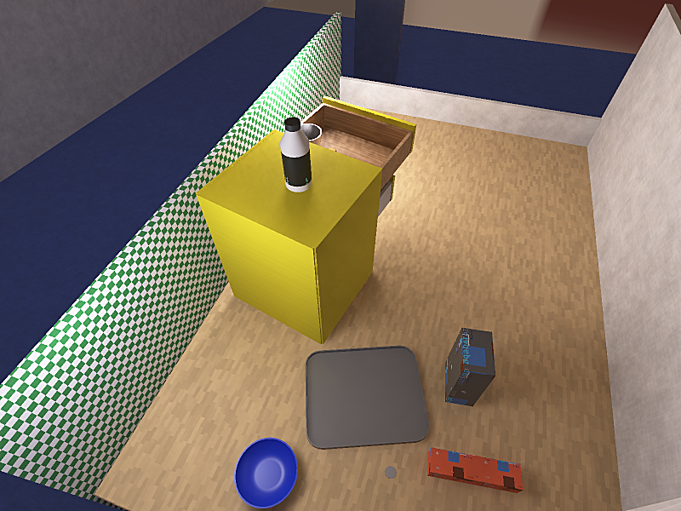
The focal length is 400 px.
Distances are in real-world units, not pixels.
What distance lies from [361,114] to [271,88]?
0.945ft

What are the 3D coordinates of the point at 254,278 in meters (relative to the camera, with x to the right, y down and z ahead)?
(-0.212, 0.055, 0.974)

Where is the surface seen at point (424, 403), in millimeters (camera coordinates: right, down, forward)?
(196, 345, 927)

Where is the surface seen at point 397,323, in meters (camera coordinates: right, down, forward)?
(0.154, 0.184, 1.078)

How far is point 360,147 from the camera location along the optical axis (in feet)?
3.587

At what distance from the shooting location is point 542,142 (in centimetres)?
160.2

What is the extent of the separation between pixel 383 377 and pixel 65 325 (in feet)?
2.209

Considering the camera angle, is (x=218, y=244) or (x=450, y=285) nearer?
(x=218, y=244)

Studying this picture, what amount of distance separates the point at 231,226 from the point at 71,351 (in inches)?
14.34

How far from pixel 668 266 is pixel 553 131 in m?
0.901

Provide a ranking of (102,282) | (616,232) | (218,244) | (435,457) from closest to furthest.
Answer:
(102,282)
(435,457)
(218,244)
(616,232)

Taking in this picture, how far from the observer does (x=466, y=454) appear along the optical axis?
83.5 centimetres

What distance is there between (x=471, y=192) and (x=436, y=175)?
145 millimetres

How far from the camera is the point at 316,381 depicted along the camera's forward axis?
0.971m

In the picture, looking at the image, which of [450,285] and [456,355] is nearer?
[456,355]

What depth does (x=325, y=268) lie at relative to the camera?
32.67 inches

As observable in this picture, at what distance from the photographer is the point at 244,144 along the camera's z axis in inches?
42.34

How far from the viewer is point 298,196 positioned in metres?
0.833

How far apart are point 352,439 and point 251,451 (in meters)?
0.222

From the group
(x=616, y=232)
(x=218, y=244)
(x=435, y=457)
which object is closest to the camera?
(x=435, y=457)

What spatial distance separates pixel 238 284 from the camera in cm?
105.3

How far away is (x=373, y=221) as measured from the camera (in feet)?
3.245
